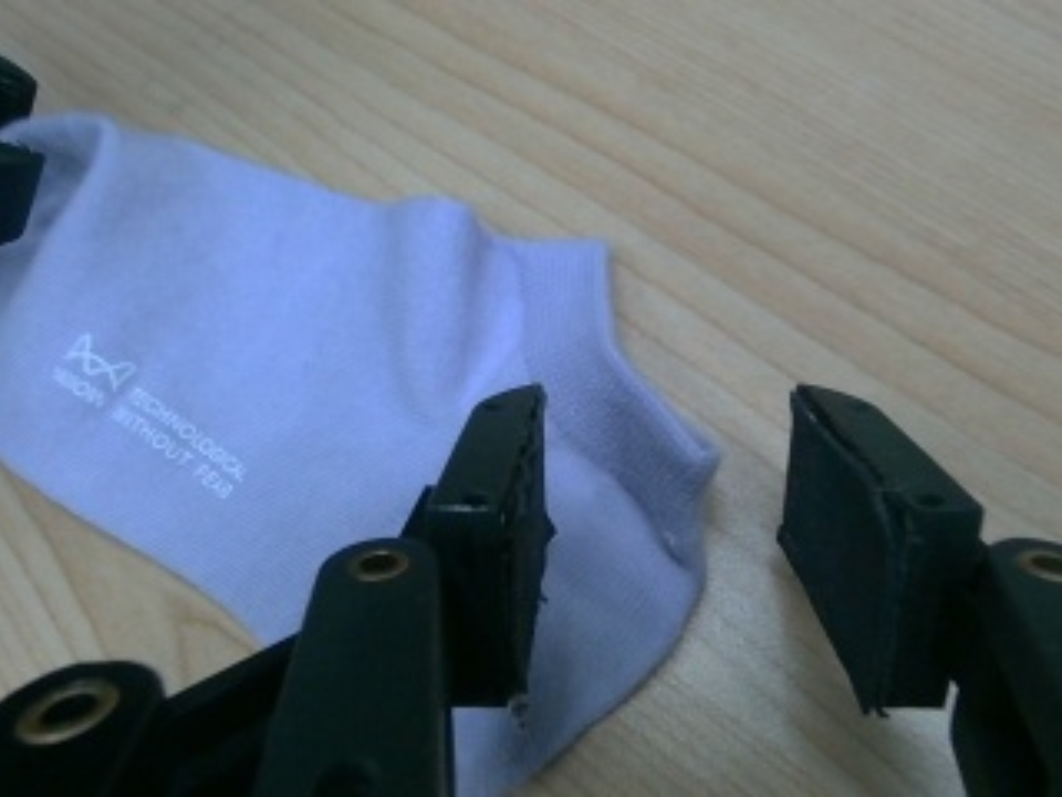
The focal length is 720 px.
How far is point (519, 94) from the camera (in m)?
0.17
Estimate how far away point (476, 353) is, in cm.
13.2
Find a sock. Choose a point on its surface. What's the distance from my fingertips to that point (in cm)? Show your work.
Where the fingertips would meet: at (663, 440), depth ≈ 11.2 cm
Sock: at (237, 333), depth ≈ 14.4 cm
Forward = object depth - fingertip depth = 14.4 - 11.2 = 3.2 cm
Right of the fingertips ≈ -8.3 cm
Down from the fingertips ≈ -1.9 cm
Total distance = √(forward² + right² + down²) = √(3.2² + (-8.3)² + (-1.9)²) = 9.1 cm
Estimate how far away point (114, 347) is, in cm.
13.9
